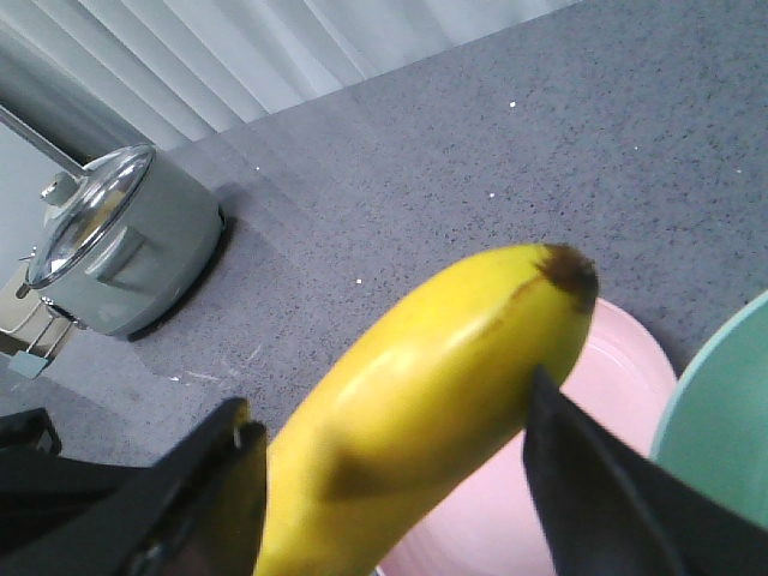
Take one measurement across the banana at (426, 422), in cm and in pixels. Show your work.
Real size ≈ 3.7 cm
Opposite edges: (353, 346), (472, 470)
Size in pixels = √((472 − 353)² + (470 − 346)²) = 172 px
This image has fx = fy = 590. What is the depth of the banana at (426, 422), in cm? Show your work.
Depth = focal length × real size ÷ size in pixels = 590 × 3.7 ÷ 172 = 12.7 cm
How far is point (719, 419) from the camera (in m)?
0.22
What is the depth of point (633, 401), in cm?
31.6
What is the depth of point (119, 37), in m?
1.03
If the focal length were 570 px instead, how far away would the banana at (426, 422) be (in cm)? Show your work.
Depth = focal length × real size ÷ size in pixels = 570 × 3.7 ÷ 172 = 12.3 cm
